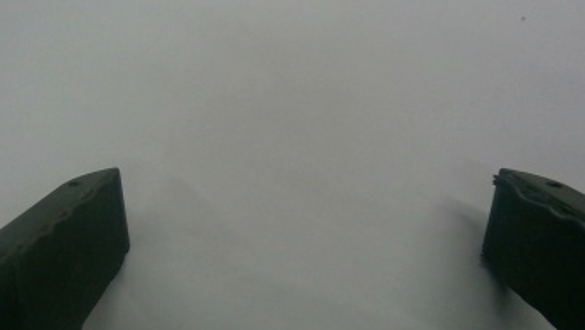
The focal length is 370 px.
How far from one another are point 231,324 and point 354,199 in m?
0.046

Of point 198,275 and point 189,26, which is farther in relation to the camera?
point 189,26

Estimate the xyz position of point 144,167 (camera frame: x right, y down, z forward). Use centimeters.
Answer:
(-4.4, 0.1, 10.6)

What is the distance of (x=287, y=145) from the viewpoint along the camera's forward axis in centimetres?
11.1

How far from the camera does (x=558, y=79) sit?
0.127 meters

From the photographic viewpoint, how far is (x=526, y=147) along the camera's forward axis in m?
0.115

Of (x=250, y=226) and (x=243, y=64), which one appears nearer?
(x=250, y=226)

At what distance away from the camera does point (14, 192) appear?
0.101 meters

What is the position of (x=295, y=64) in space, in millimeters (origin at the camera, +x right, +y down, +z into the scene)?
(1, -34, 125)

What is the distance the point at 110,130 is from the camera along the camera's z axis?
0.111 meters

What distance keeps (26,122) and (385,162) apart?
0.112 meters

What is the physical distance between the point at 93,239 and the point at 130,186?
3.5 centimetres

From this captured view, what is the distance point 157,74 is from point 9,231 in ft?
0.248

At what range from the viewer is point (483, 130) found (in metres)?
0.116

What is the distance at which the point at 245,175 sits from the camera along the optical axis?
0.350ft

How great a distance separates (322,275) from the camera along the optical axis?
9.6 cm

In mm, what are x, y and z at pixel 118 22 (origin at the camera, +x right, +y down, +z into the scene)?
(-64, -53, 130)

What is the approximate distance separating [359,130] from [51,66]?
0.106 meters

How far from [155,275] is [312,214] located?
0.146ft

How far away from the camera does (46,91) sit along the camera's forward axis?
0.380 feet

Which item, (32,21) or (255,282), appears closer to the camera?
(255,282)
